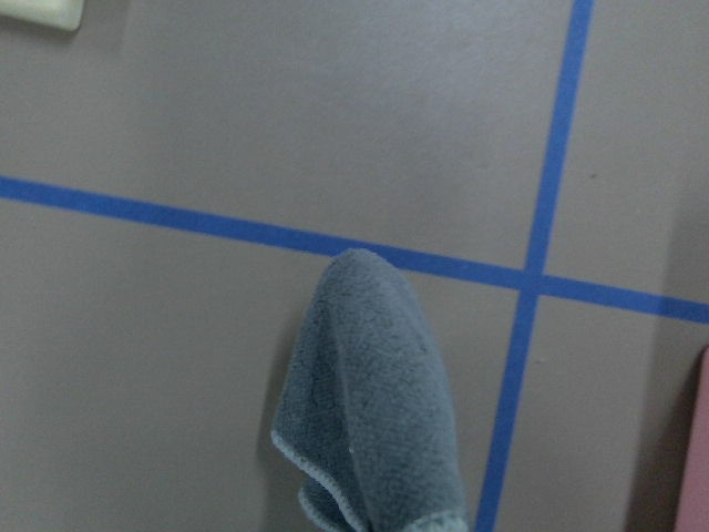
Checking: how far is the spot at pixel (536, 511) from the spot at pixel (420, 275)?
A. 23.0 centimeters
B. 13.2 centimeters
B
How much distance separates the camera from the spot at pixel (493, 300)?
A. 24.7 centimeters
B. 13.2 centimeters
A
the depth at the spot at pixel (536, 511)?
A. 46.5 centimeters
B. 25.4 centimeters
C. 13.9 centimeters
B
